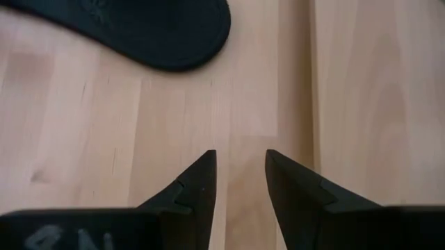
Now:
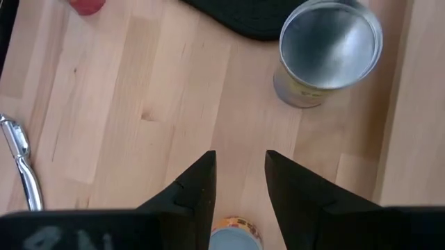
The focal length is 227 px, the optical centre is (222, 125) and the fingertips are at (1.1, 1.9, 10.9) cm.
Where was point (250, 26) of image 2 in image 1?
[160, 57]
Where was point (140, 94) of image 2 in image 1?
[29, 149]
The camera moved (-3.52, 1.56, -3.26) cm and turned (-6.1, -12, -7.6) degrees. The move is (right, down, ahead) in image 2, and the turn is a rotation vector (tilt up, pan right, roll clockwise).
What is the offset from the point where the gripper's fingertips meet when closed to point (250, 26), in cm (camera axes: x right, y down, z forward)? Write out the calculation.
Same point in image 1: (160, 57)
Lens distortion: small
Without the rotation = (160, 57) rotated by (6.1, 12, 7.6) degrees = (219, 28)
Disparity in x = 219 - 250 = -31 px
Pixels from centre = 219 - 222 = -3 px
Depth = (focal length × move right - pixels from centre × move ahead) / disparity = (227 × (-3.52) - (-3) × (-3.26)) / (-31) = (-799.04 - 9.78) / (-31) = -808.82 / (-31) = 26.1 cm
Right of the camera = (x - centre x) × depth / focal length = (250 - 222) × 26.1 / 227 = 3.2 cm
Down from the camera = (y - centre y) × depth / focal length = (26 - 125) × 26.1 / 227 = -11.4 cm
Offset = (right, down, depth) - fingertips = (3.2, -11.4, 26.1) - (1.1, 1.9, 10.9) = (2.1, -13.3, 15.2) cm
Would the fingertips close on that exact spot? no
